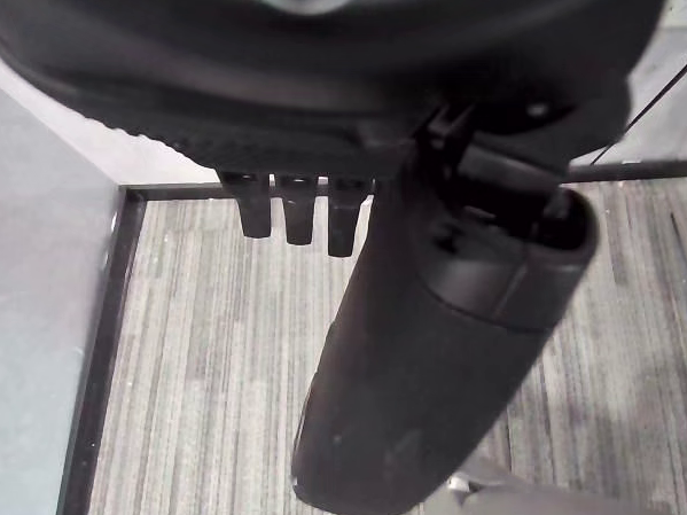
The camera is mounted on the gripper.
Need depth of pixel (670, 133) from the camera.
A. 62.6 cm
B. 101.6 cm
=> A.
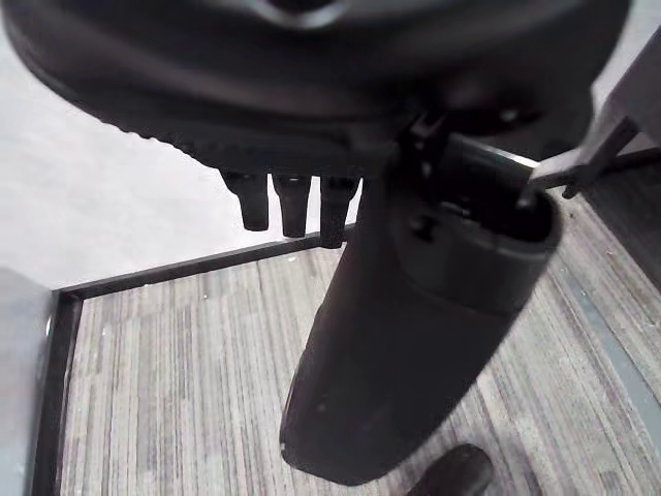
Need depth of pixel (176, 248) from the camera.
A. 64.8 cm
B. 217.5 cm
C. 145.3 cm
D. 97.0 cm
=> A.
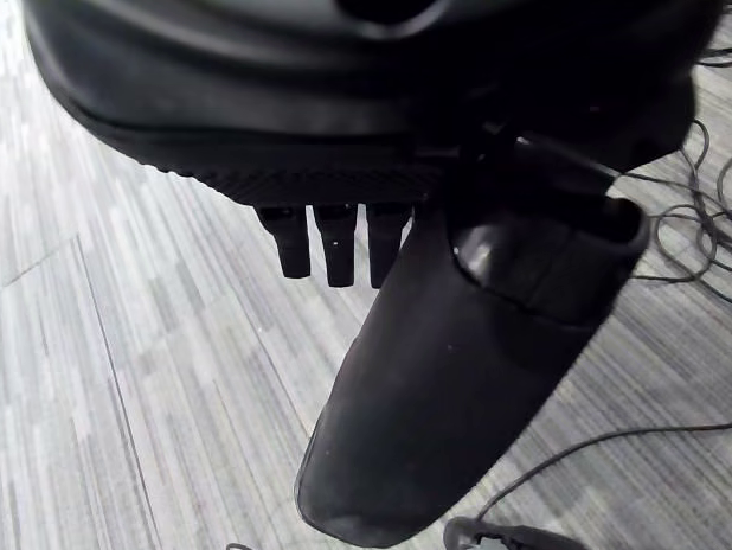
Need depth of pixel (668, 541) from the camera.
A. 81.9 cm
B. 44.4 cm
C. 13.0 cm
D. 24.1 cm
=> B.
